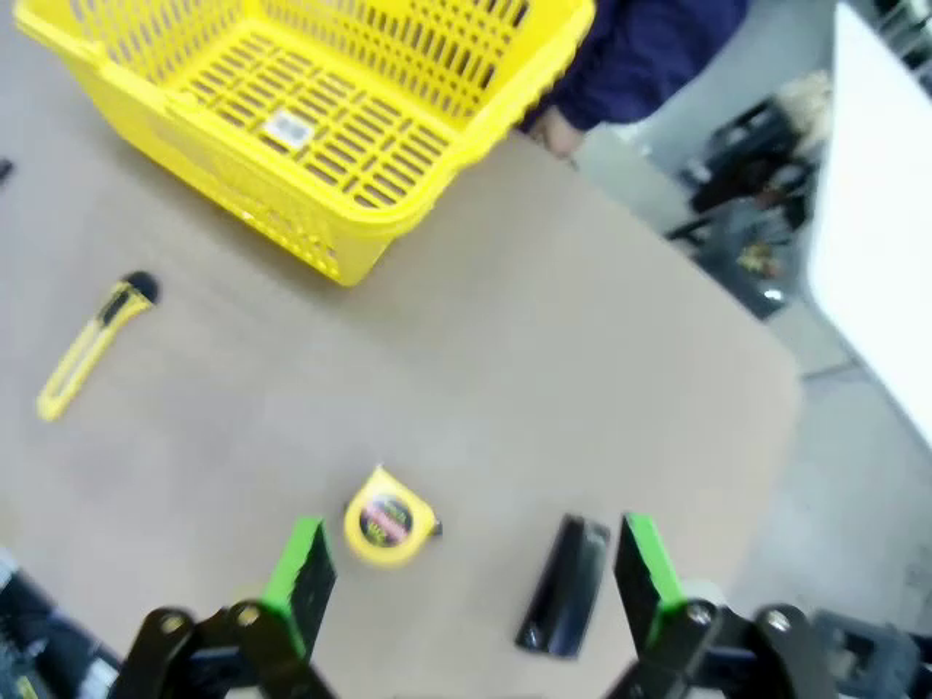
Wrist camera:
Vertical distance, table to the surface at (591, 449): 0.000m
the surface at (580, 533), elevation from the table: 0.033m
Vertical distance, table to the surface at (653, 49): 0.042m
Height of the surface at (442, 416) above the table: 0.000m
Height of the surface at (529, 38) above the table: 0.145m
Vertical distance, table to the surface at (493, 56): 0.110m
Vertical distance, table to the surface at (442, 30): 0.105m
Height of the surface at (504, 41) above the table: 0.128m
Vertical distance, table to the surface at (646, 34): 0.055m
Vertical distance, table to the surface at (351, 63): 0.018m
